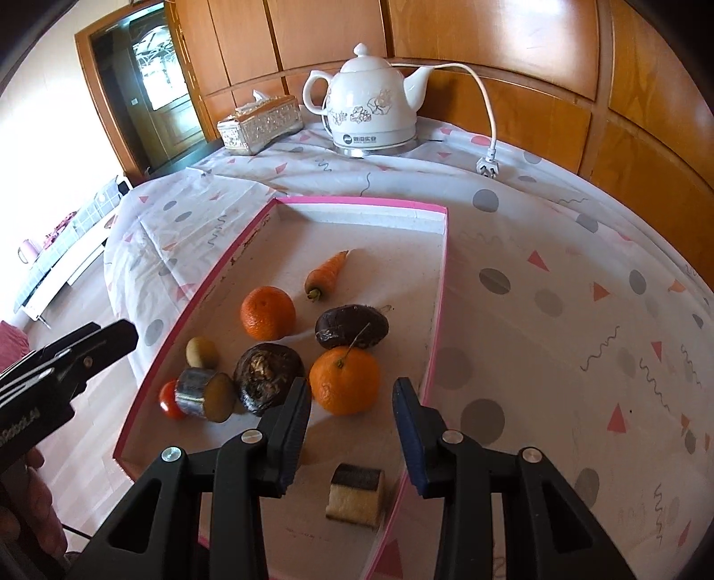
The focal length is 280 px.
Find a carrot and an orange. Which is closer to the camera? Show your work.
Carrot: pixel (321, 283), depth ≈ 20.5 cm
Orange: pixel (266, 308), depth ≈ 17.7 cm
Comparison: 17.7 < 20.5
Answer: orange
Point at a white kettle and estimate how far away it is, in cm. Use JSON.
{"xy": [370, 107], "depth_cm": 32.3}
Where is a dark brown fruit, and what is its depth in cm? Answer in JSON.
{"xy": [266, 371], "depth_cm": 15.6}
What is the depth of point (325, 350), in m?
0.191
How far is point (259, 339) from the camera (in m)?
0.186
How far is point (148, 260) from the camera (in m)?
0.311
